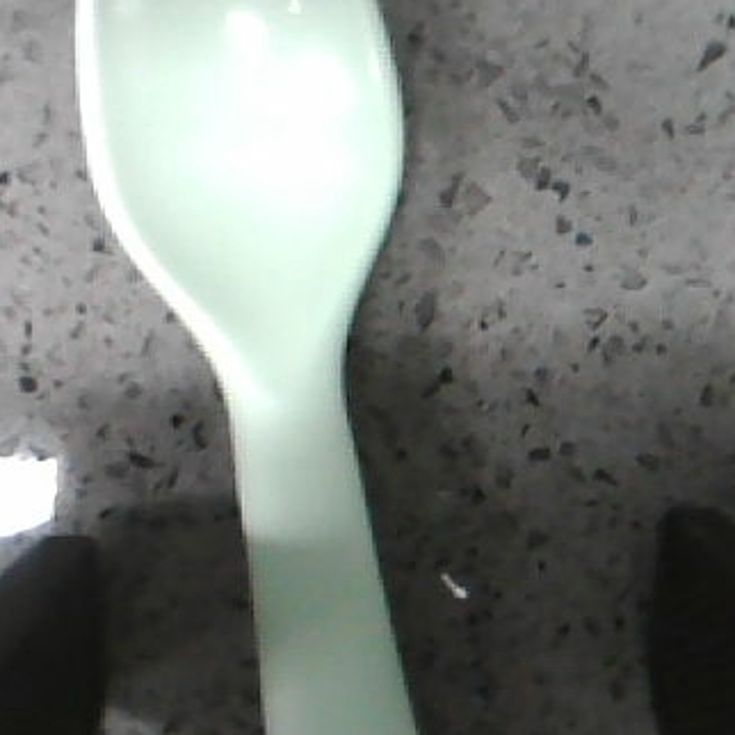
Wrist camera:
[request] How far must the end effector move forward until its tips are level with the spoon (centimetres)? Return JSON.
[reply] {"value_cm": 1.8}
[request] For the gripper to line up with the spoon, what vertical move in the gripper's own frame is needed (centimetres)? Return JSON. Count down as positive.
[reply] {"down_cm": -5.2}
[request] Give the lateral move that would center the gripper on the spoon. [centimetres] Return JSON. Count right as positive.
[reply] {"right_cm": -1.4}
